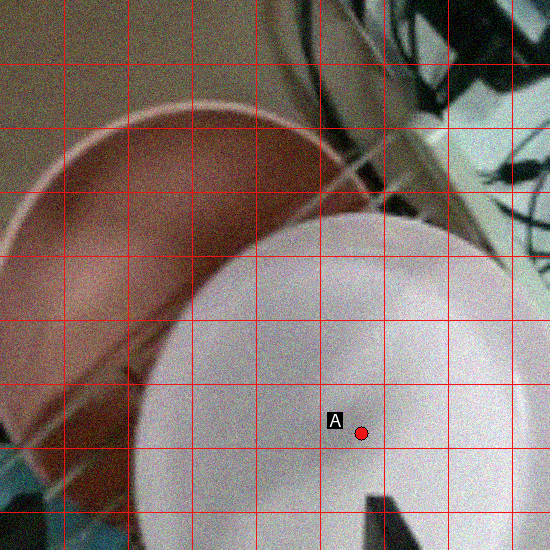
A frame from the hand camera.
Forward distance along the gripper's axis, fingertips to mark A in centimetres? roughly 6.4cm
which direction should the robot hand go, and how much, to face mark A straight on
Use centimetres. right: 5.7cm / up: 0.0cm
